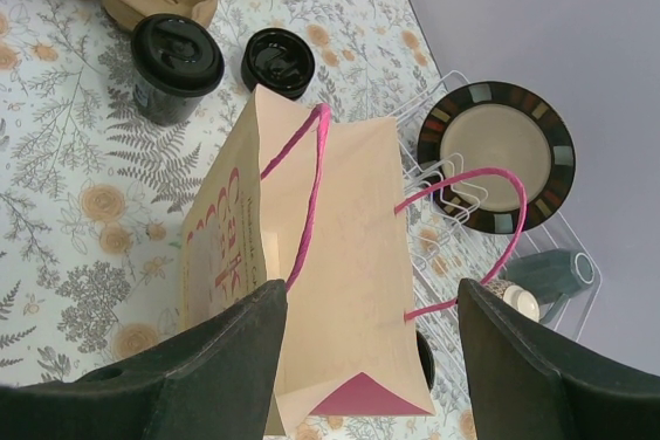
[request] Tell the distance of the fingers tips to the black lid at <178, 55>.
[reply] Around 0.397 metres.
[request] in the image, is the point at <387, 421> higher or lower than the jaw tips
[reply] Lower.
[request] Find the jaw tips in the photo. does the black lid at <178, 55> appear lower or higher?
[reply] Higher.
